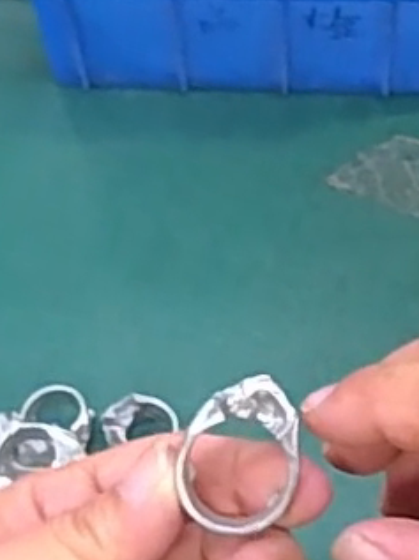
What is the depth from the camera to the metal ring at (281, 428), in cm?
20.5
